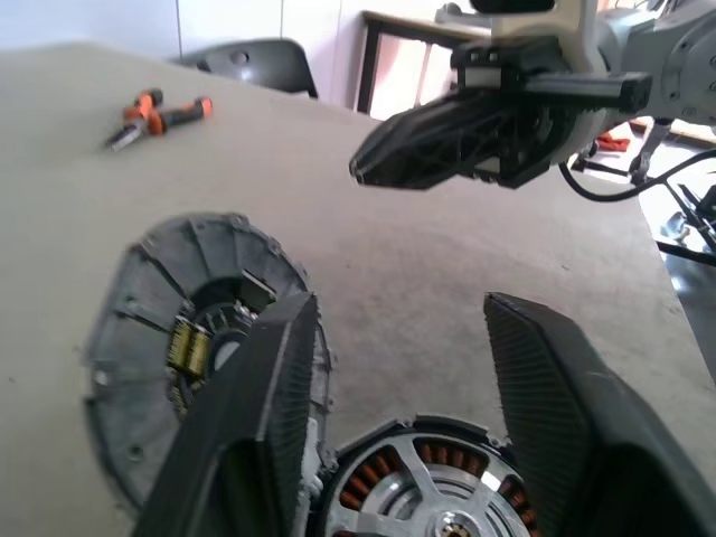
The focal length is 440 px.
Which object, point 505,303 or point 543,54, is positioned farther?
point 543,54

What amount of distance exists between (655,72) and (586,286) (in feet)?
0.538

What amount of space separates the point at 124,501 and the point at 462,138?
0.532 ft

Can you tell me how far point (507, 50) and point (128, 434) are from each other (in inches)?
7.44

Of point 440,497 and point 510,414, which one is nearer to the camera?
point 510,414

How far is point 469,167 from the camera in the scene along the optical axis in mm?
187

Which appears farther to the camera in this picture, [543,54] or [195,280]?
[543,54]

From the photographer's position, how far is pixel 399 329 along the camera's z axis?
0.263 meters

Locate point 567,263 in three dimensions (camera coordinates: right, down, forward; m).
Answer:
(0.176, -0.006, 0.359)

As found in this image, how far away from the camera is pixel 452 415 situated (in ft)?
0.712

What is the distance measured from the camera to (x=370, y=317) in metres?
0.267

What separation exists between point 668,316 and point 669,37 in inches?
7.91

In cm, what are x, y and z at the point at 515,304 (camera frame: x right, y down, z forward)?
(3.4, 0.7, 9.1)

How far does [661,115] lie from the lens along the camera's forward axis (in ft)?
0.767

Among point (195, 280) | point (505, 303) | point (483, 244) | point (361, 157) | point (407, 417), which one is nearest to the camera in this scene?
point (505, 303)

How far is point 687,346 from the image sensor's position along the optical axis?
0.295 meters

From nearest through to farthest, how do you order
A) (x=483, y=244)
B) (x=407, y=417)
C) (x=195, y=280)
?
(x=195, y=280)
(x=407, y=417)
(x=483, y=244)

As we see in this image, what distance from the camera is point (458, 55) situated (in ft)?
0.632

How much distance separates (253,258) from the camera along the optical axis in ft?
0.491

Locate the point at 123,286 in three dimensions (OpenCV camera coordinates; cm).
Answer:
(-5.9, 0.4, 11.2)

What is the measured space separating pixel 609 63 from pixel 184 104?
0.463m

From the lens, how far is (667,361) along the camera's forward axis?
0.278m

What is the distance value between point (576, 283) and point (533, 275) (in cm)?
3.6
